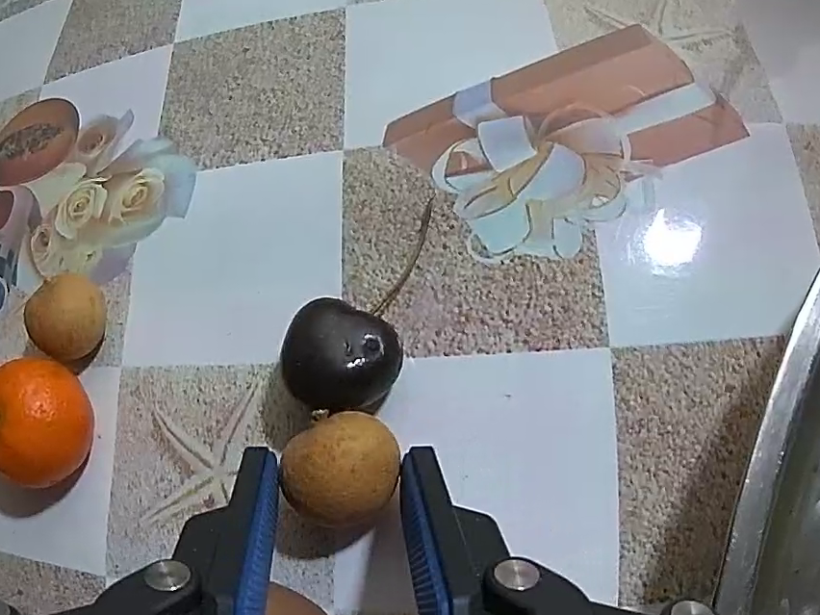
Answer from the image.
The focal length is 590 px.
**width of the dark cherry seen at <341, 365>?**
0.027 m wide.

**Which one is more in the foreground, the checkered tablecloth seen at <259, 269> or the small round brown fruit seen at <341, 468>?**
It's the small round brown fruit.

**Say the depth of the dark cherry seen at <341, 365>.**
It's about 0.129 m away.

